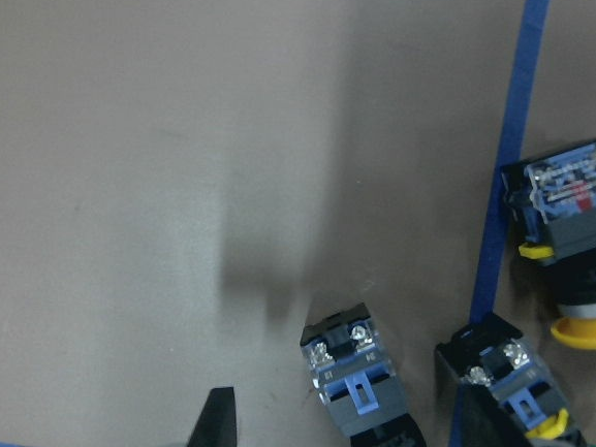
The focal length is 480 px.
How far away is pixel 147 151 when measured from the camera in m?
0.21

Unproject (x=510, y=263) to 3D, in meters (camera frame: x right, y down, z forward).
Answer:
(0.094, 0.018, 0.209)

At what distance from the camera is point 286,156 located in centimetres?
20.6

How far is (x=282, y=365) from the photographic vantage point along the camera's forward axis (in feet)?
0.70

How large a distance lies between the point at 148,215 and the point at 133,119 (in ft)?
0.14

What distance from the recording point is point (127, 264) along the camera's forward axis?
0.693ft

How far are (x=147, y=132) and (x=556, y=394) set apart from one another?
0.639 ft

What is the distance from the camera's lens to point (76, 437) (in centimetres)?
21.8

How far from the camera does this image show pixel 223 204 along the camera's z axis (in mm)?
208

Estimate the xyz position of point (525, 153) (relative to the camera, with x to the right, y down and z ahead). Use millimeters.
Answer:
(98, -30, 205)

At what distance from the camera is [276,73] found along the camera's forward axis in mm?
204

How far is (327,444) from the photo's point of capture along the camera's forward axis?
21.7 cm

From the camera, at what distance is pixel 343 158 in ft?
0.68

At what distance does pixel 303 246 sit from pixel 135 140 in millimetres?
85

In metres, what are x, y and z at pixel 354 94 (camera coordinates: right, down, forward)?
(0.024, -0.055, 0.204)

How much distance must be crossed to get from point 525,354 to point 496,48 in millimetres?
126

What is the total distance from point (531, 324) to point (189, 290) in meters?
0.15

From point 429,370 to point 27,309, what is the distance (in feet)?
0.59
